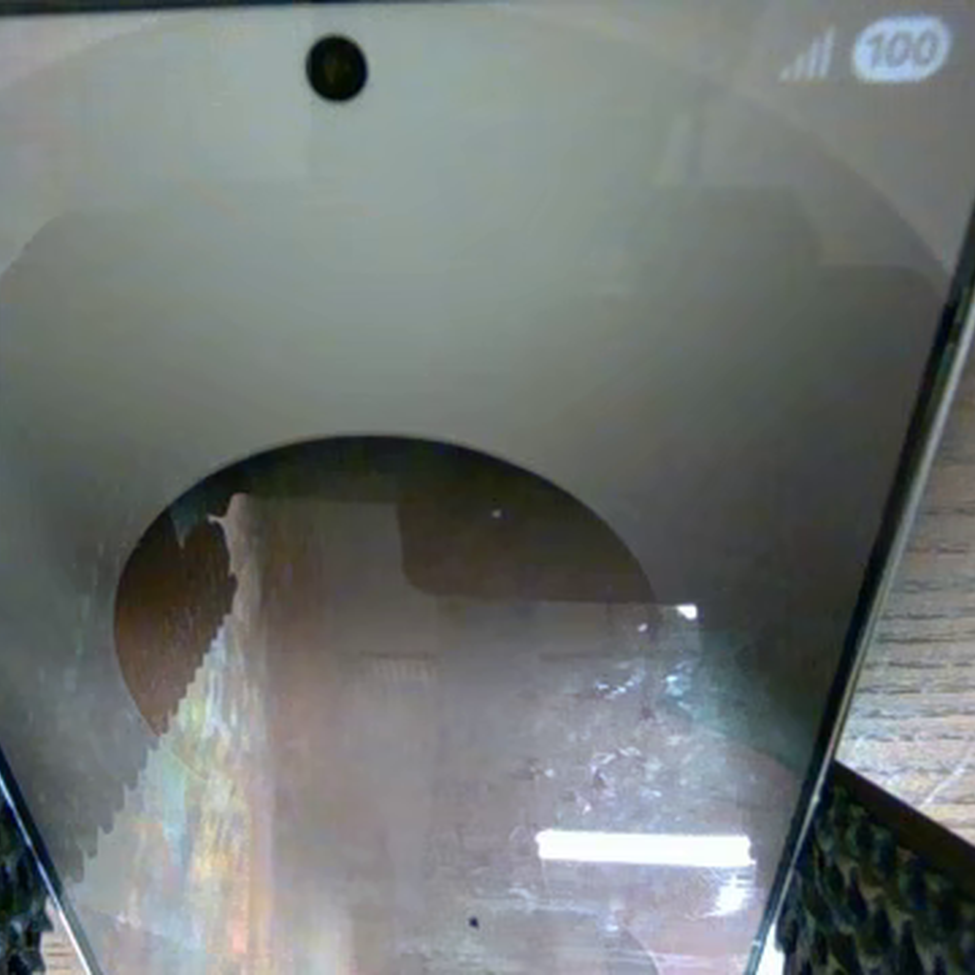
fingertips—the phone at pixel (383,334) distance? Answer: I estimate 2.2 in.
